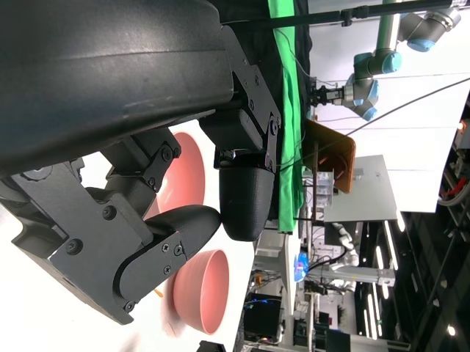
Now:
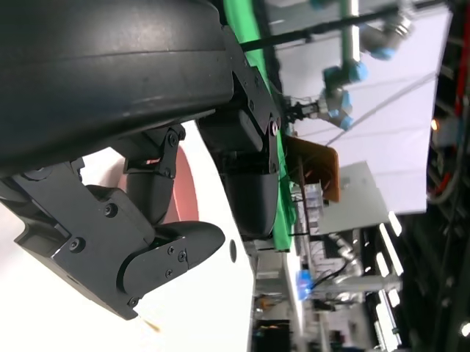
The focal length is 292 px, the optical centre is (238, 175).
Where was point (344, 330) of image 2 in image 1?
[333, 313]
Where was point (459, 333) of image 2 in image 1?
[445, 332]
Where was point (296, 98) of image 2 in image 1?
[322, 81]
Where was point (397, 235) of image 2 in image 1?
[401, 230]
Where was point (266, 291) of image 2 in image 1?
[263, 268]
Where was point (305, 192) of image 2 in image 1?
[316, 179]
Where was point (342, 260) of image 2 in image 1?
[341, 248]
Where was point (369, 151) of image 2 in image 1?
[388, 145]
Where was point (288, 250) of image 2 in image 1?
[291, 232]
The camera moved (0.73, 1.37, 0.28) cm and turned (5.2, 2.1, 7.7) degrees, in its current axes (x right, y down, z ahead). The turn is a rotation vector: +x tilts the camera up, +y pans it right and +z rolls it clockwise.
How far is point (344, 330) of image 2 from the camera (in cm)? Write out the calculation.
In image 1: (333, 313)
Lens distortion: small
Without the rotation = (333, 313) rotated by (-5.2, -2.1, -7.7) degrees = (345, 331)
Parallax in x = 345 − 344 = 1 px, too small to triangulate
Estimated depth ≈ 464.4 cm
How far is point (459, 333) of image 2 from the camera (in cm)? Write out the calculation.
In image 1: (445, 332)
Lens distortion: small
Without the rotation = (445, 332) rotated by (-5.2, -2.1, -7.7) degrees = (460, 333)
Parallax in x = 460 − 459 = 1 px, too small to triangulate
Estimated depth ≈ 420.6 cm
